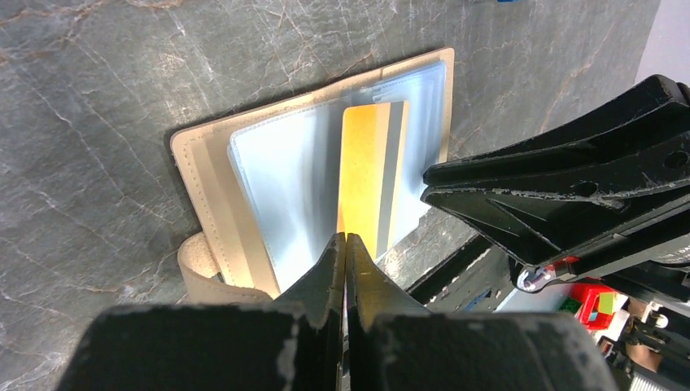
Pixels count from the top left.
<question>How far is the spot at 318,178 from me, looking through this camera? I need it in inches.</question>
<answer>6.7</answer>
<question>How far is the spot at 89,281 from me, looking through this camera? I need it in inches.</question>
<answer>4.7</answer>
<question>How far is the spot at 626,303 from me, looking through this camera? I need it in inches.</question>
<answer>46.6</answer>
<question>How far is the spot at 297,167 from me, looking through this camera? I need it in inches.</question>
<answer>6.2</answer>
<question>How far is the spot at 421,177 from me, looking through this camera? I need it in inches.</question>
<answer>8.6</answer>
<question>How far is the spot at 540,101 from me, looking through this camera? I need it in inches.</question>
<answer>12.7</answer>
